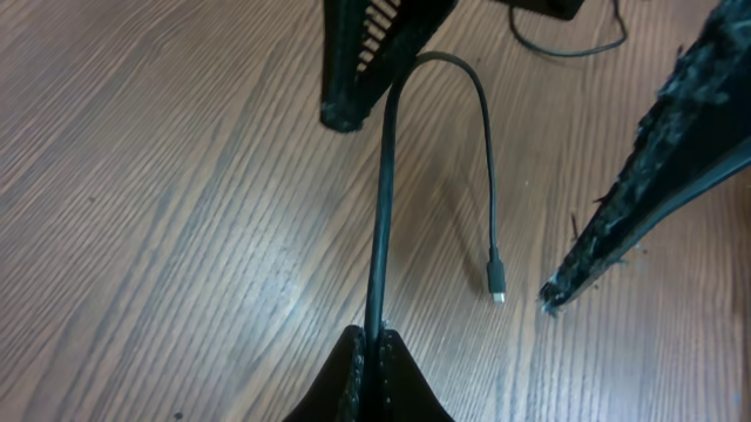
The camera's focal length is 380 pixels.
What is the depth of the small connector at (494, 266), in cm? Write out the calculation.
Physical size: about 4.4 cm
Opposite edges: (493, 246), (498, 301)
Size in pixels = sqrt((498 - 493)^2 + (301 - 246)^2) = 55 px
Depth = focal length * physical size / size in pixels = 380 * 4.4 / 55 = 30.4 cm
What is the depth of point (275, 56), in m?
0.348
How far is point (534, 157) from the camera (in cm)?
35.5
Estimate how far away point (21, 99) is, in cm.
29.7
